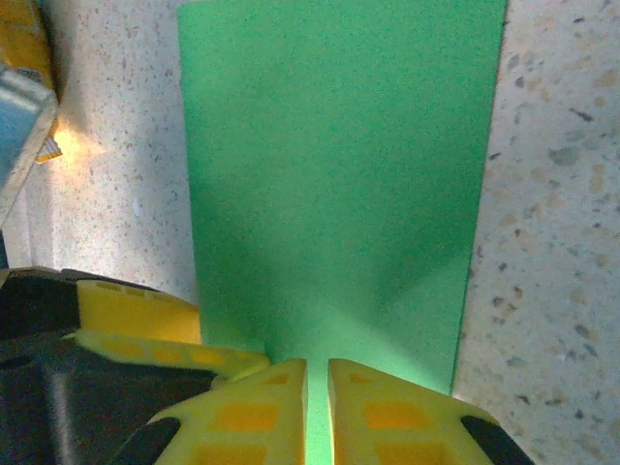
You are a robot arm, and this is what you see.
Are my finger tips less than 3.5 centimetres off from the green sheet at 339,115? Nope.
